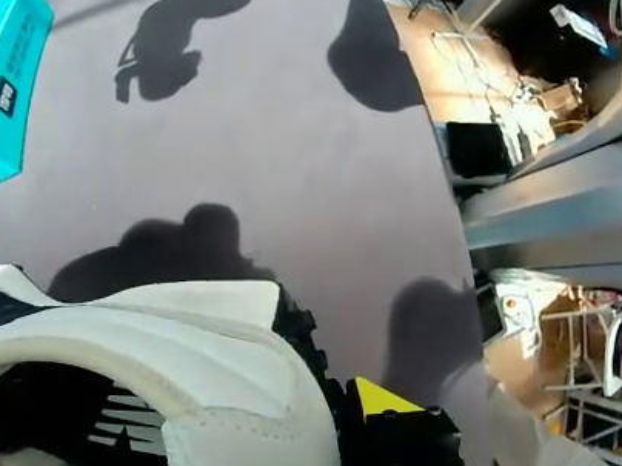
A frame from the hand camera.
Q: How far is point (339,25) away from point (154,79)?
(A) 30.7 cm
(B) 21.0 cm
A: A
Q: how far away is point (539,276) from the camera in this shot
(A) 68.0 cm
(B) 47.5 cm
(C) 33.2 cm
A: A
Q: Which object has the greater depth, point (528,385) or point (337,282)?
(A) point (528,385)
(B) point (337,282)
A: A
Q: Compared with point (339,25), is point (143,249) farther from the camera?
(A) Yes
(B) No
A: B
Q: What is the depth value of point (154,79)?
(A) 40.3 cm
(B) 20.3 cm
A: A
Q: Checking: how far is point (347,226) from my camera right now?
(A) 27.1 cm
(B) 63.9 cm
(C) 41.6 cm
(D) 98.0 cm
A: C
